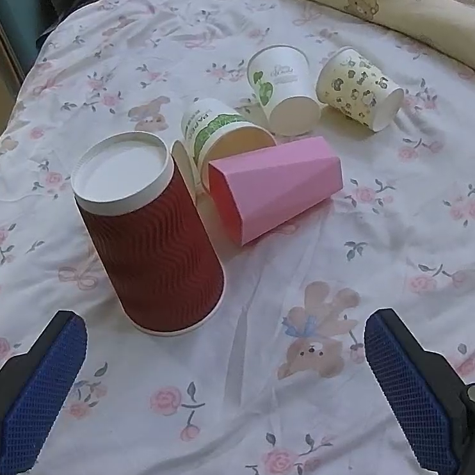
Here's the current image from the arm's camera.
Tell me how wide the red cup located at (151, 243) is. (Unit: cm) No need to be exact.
roughly 7 cm

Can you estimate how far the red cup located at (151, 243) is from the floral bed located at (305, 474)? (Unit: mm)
roughly 161 mm

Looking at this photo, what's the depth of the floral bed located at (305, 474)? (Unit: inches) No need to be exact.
roughly 7 in

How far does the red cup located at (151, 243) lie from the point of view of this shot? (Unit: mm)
roughly 217 mm

